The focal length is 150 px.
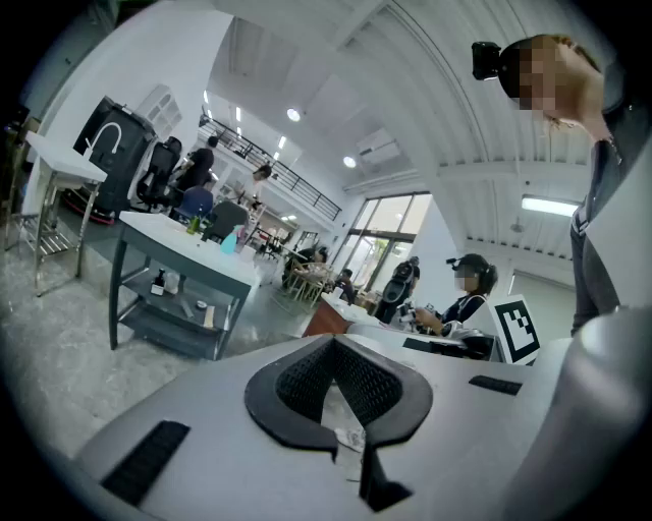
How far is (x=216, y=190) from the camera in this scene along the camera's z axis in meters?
4.694

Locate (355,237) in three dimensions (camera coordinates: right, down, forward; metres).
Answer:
(1.024, -0.888, 6.065)

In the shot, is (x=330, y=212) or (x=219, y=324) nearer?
(x=219, y=324)

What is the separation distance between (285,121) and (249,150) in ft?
6.219

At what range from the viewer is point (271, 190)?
5671 mm

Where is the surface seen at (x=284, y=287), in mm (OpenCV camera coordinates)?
(-777, 484, 2601)

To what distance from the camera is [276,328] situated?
1.347 meters

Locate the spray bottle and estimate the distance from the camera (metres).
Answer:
(230, 242), 0.823 metres

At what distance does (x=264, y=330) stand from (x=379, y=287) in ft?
11.755

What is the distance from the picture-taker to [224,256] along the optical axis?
0.740 m

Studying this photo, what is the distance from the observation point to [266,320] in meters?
1.392

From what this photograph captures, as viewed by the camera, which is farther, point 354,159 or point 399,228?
point 354,159

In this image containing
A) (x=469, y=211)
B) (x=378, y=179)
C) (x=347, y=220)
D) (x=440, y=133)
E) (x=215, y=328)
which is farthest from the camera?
(x=347, y=220)

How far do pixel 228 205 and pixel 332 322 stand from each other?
60.34 inches

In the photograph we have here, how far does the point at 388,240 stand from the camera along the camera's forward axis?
4701mm

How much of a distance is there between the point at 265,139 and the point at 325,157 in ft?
9.146

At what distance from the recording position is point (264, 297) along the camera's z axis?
6.060 ft

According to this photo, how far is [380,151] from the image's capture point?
167.40 inches
